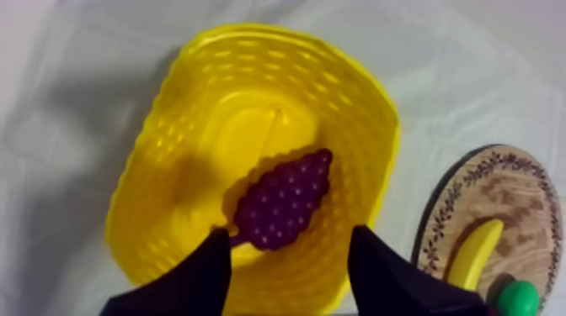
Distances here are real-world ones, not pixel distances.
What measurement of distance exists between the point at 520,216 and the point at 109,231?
507mm

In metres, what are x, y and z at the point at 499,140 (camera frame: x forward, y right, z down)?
(0.392, 0.309, -0.029)

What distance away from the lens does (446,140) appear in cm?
37.9

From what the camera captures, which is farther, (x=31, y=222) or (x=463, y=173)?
(x=463, y=173)

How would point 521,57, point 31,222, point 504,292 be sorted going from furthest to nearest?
point 521,57
point 504,292
point 31,222

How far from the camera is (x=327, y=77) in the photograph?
281 millimetres

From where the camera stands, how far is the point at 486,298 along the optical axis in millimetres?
361

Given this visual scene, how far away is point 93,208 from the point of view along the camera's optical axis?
0.998 ft

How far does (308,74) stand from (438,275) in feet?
0.933

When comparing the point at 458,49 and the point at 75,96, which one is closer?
the point at 75,96

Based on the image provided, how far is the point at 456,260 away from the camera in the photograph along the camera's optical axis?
1.161ft

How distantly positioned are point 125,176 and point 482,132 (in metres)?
0.428

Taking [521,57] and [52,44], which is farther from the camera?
[521,57]

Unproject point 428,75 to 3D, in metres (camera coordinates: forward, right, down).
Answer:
(0.384, 0.189, -0.112)

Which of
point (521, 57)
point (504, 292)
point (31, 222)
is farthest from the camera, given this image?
point (521, 57)

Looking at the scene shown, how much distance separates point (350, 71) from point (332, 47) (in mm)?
25

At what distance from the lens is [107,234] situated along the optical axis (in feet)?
0.652

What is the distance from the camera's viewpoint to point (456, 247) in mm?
364

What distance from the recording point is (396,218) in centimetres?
36.0

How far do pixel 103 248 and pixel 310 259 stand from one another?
0.218m

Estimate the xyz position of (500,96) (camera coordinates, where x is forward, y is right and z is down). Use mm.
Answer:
(401, 326, -97)

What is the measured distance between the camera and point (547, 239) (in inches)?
15.18

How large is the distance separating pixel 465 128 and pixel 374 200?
232 millimetres
